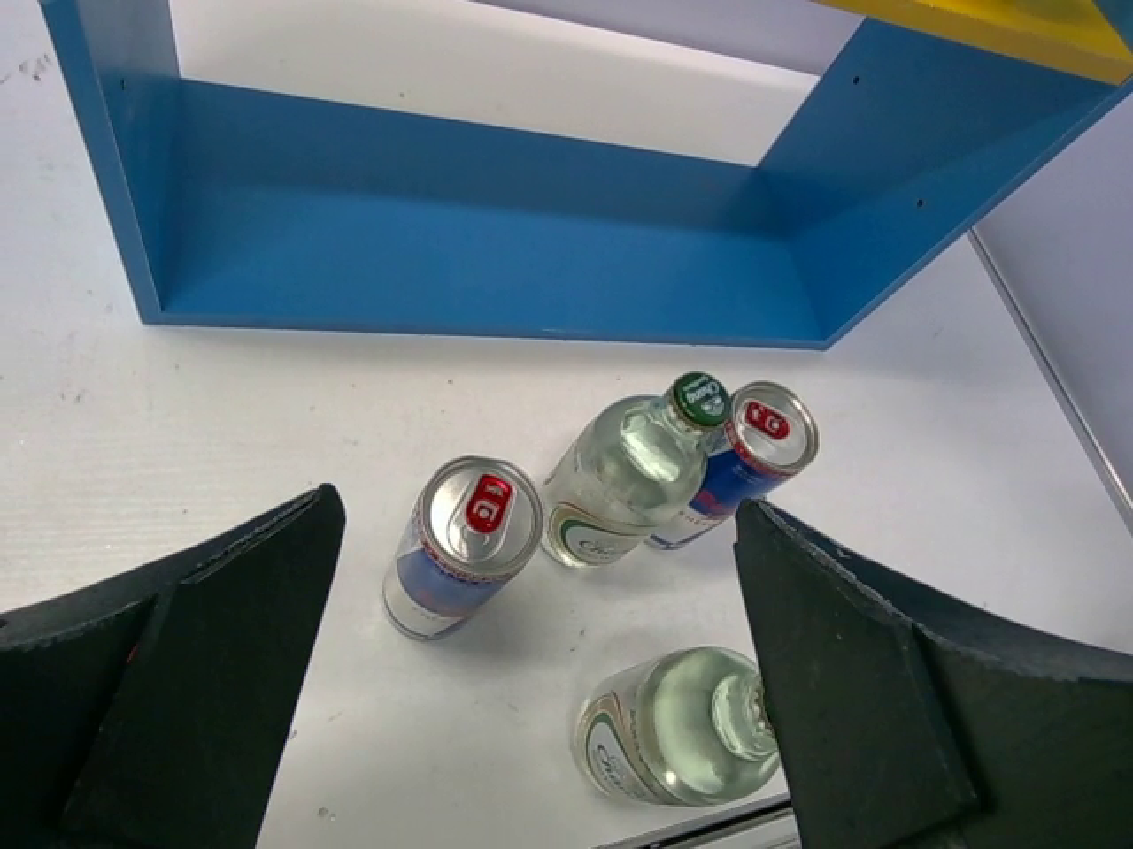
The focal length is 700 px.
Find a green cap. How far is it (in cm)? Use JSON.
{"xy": [698, 393], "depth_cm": 29.8}
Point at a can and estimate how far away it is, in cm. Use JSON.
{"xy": [473, 529], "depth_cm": 27.3}
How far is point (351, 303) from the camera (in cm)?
44.6
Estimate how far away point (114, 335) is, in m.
0.394
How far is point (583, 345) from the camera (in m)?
0.505
